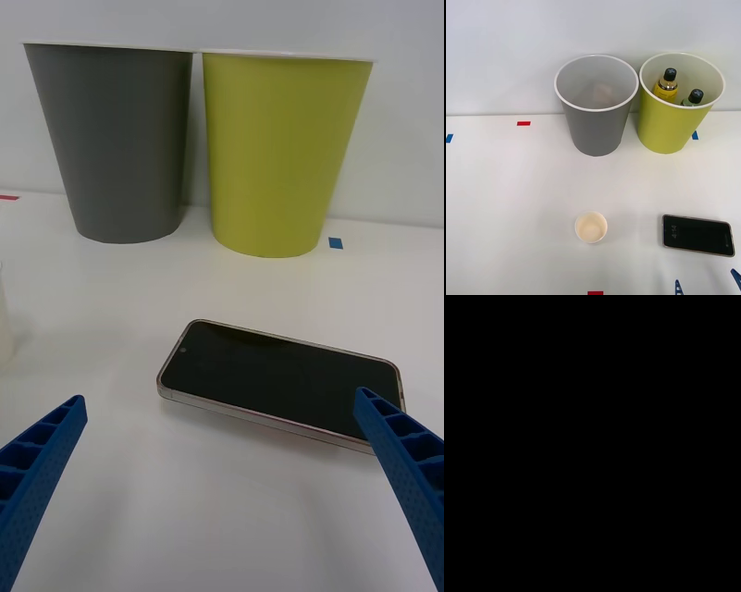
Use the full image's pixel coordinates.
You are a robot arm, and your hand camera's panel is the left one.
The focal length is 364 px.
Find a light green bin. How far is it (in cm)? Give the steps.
Location: (283, 153)
Endpoints: (276, 257), (287, 57)
Apparent span = sqrt((287 - 276)**2 + (257 - 57)**2) = 200 px
Actual span ~ 22.5 cm
Distance from the camera = focal length * actual span / apparent span = 364 * 22.5 / 200 = 41.0 cm
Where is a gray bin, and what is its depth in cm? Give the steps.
Location: (115, 139)
Endpoints: (99, 241), (108, 47)
Apparent span = sqrt((108 - 99)**2 + (241 - 47)**2) = 194 px
Actual span ~ 22.8 cm
Distance from the camera = focal length * actual span / apparent span = 364 * 22.8 / 194 = 42.8 cm
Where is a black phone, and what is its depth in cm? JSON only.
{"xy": [283, 371], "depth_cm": 25.7}
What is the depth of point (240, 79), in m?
0.366
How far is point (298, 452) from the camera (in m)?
0.245
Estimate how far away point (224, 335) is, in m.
0.287
